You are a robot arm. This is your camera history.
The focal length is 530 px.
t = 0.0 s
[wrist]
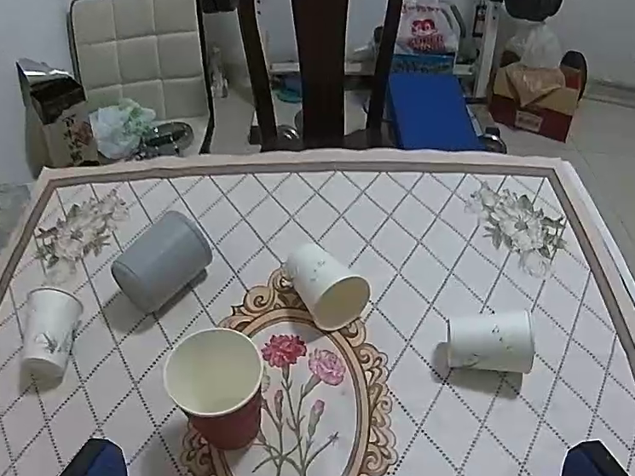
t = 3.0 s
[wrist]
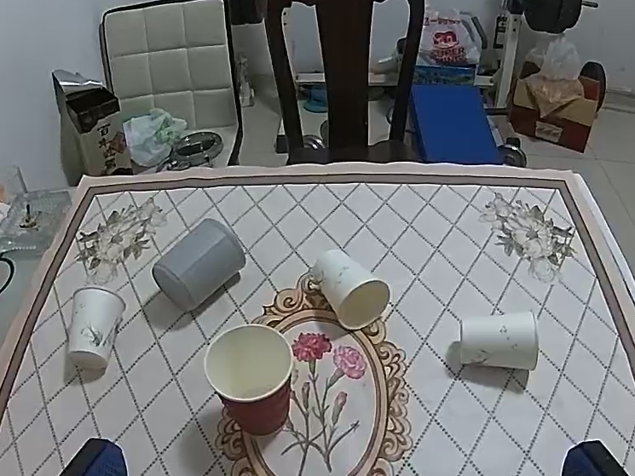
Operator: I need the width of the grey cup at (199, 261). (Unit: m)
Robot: 0.084m
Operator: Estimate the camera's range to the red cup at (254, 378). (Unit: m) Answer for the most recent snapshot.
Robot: 0.496m
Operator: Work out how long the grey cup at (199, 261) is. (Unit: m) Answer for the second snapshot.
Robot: 0.119m
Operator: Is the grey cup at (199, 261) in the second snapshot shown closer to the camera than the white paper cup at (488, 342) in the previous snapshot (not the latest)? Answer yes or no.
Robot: no
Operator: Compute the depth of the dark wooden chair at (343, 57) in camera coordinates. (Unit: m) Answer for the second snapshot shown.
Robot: 1.303m
